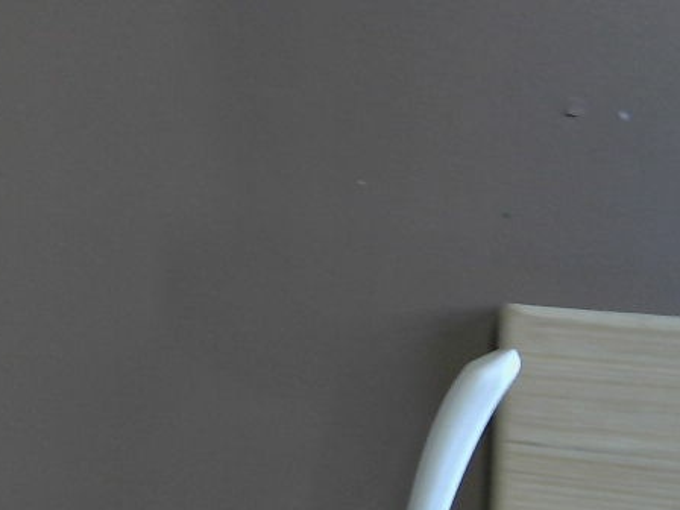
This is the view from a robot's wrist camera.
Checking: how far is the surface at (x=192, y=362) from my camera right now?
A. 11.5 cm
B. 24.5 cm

B. 24.5 cm

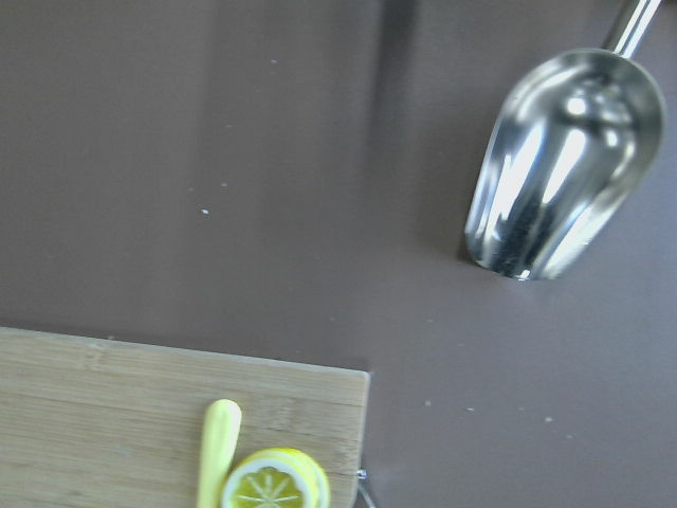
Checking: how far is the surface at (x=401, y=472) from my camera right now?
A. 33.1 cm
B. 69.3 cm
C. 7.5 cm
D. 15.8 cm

A. 33.1 cm

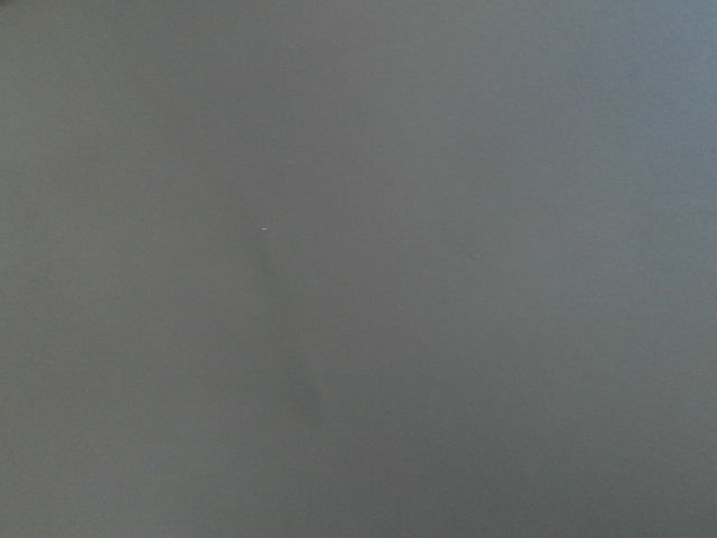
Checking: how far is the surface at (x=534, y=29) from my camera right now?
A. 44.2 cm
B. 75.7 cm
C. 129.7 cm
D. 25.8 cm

D. 25.8 cm

